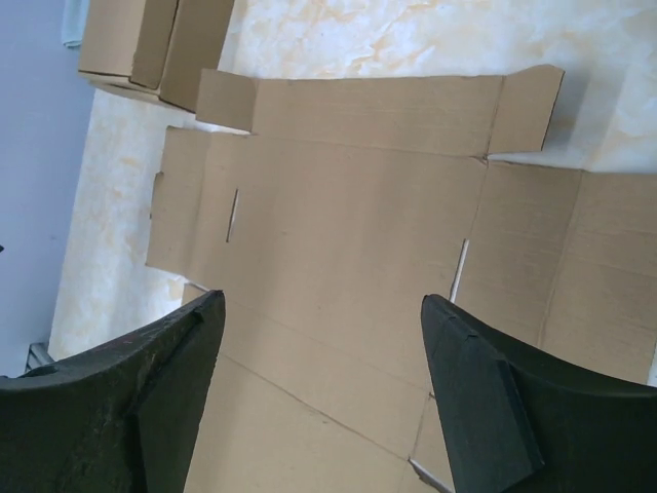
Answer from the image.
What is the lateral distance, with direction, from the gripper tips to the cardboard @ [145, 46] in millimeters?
185 millimetres left
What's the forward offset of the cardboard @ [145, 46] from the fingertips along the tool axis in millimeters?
347 millimetres
